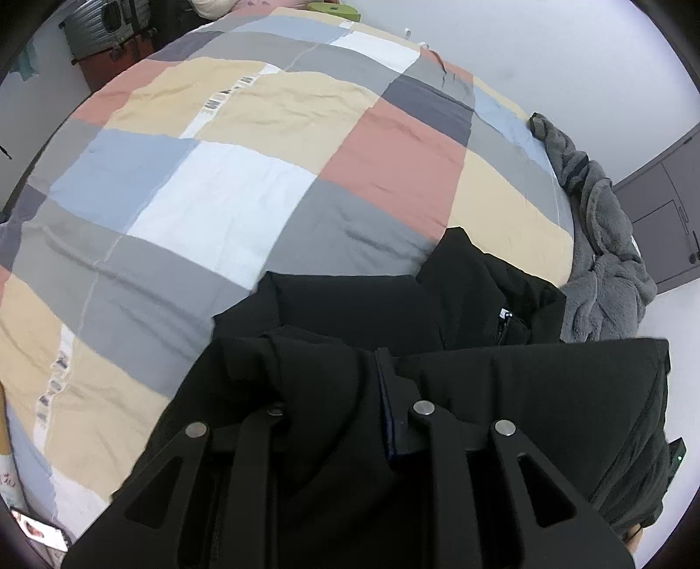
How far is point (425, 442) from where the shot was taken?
0.068 metres

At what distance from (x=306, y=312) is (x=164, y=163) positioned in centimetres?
27.4

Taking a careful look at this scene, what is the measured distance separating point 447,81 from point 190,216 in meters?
0.612

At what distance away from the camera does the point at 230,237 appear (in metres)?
0.259

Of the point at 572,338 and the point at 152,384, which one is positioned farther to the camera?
the point at 572,338

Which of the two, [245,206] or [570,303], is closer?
[245,206]

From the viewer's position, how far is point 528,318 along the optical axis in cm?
27.4

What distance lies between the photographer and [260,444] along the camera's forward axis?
0.210 feet

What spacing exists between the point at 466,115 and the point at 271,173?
0.427 meters

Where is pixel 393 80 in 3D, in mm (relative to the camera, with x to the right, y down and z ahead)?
(90, -407, 404)

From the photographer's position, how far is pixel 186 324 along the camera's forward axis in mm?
224

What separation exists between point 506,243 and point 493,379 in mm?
324

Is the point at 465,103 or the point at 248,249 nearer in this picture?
the point at 248,249

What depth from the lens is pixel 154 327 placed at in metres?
0.216

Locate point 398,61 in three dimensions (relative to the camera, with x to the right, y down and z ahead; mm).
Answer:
(117, -514, 437)

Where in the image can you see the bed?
(218, 197)

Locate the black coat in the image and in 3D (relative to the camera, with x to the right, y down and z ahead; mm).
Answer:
(350, 307), at (3, 15, 234)

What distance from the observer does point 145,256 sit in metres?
0.227

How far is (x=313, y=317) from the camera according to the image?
0.744ft
